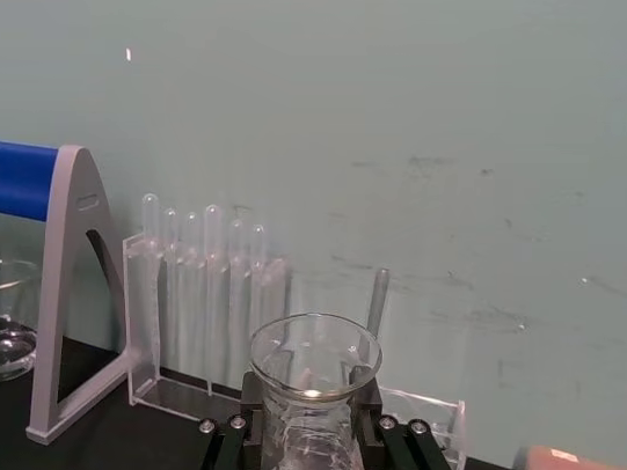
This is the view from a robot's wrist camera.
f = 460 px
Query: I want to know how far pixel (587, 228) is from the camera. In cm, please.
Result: 37.4 cm
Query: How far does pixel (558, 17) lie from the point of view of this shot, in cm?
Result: 34.3 cm
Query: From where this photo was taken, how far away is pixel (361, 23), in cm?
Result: 38.3 cm
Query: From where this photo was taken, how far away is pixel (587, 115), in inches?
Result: 13.9 in
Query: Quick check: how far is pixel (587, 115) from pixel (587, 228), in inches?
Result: 3.5 in
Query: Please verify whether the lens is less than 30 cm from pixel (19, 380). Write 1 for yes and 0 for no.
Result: 0
